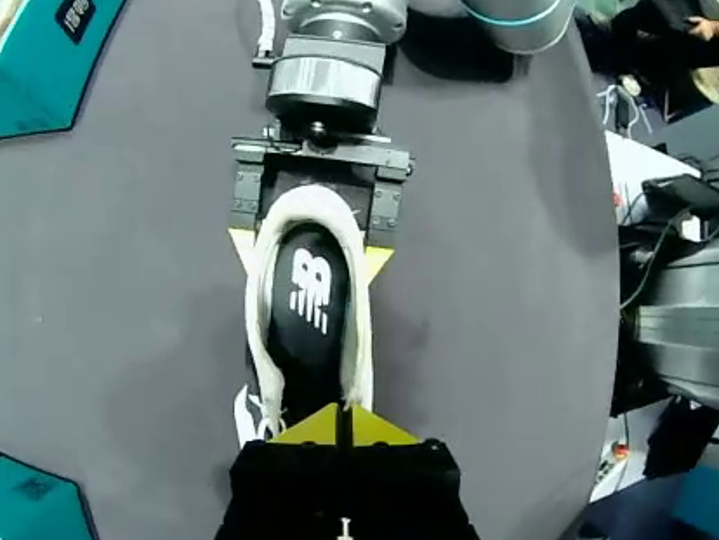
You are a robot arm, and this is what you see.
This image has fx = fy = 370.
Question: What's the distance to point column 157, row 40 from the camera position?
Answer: Around 29.9 cm.

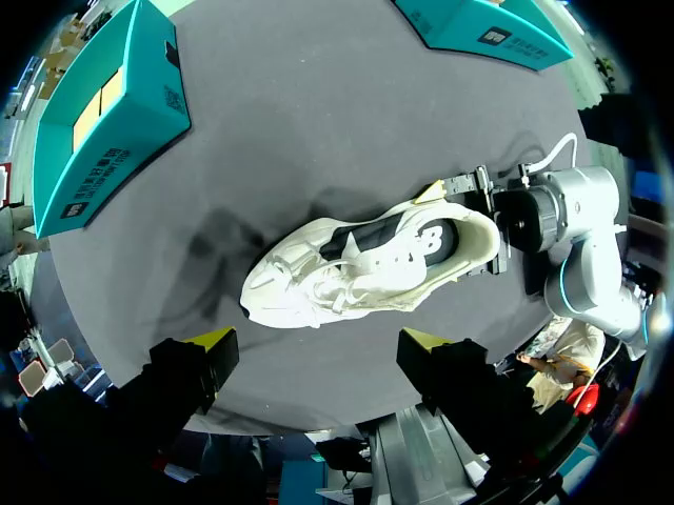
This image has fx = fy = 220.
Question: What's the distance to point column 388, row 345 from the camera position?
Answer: Around 31.7 cm.

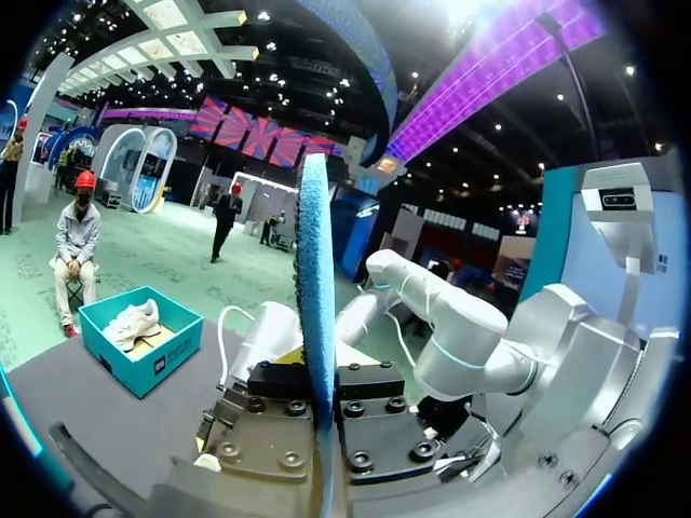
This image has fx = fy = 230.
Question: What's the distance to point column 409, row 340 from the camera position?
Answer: Around 366.0 cm.

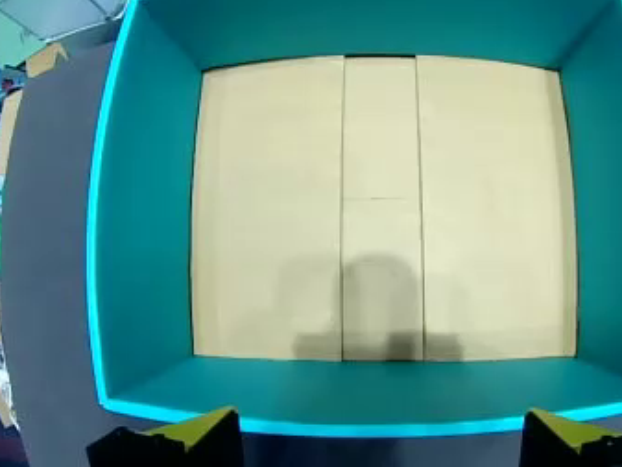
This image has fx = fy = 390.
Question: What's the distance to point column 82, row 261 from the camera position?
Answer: Around 39.0 cm.

